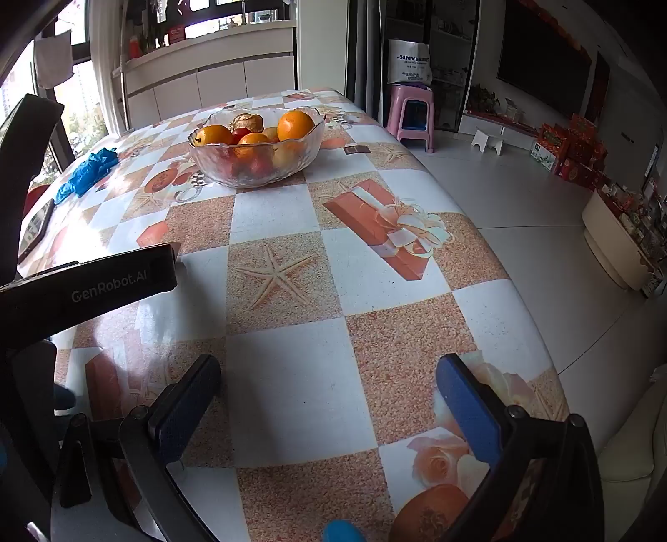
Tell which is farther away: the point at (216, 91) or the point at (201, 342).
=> the point at (216, 91)
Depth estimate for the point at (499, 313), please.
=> 12.5 centimetres
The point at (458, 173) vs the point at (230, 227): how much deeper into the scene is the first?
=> 121.8 centimetres
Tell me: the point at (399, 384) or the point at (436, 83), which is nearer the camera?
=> the point at (399, 384)
